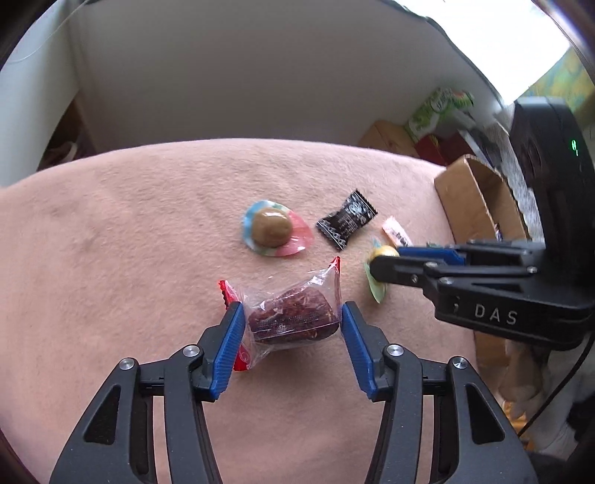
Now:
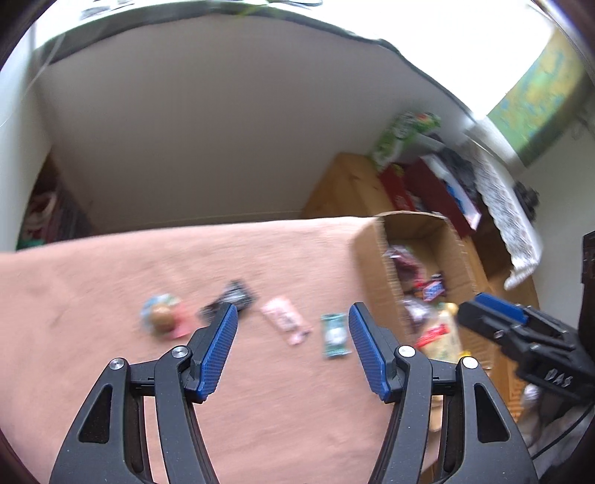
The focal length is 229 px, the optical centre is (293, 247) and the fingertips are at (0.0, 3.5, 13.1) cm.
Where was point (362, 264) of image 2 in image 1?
[445, 202]
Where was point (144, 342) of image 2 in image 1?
[240, 263]
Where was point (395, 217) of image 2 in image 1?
[471, 163]
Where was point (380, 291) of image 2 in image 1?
[469, 225]
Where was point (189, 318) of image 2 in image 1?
[307, 230]
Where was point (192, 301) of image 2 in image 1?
[306, 211]
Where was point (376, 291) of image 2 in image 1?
[465, 224]
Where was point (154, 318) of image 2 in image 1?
[267, 225]
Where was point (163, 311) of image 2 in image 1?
[279, 216]
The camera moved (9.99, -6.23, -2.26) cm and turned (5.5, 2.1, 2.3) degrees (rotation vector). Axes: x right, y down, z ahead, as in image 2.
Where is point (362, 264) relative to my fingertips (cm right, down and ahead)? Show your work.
In image 1: (445, 202)
Lens distortion: too large to triangulate
Depth by eye ≈ 26.5 cm
Right of the camera ≈ 8.2 cm
Down from the camera ≈ 2.0 cm
From the fingertips = (right, down, depth) − fingertips = (8.2, 2.0, 26.5) − (0.0, 3.5, 13.1) = (8.2, -1.5, 13.4) cm
Would the fingertips close on that exact spot? no
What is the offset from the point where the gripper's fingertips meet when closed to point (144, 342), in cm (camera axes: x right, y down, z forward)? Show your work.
In image 1: (240, 263)
Lens distortion: too large to triangulate
Depth by eye ≈ 16.7 cm
Right of the camera ≈ -13.9 cm
Down from the camera ≈ 8.8 cm
From the fingertips = (right, down, depth) − fingertips = (-13.9, 8.8, 16.7) − (0.0, 3.5, 13.1) = (-13.9, 5.3, 3.6) cm
Would the fingertips close on that exact spot? no
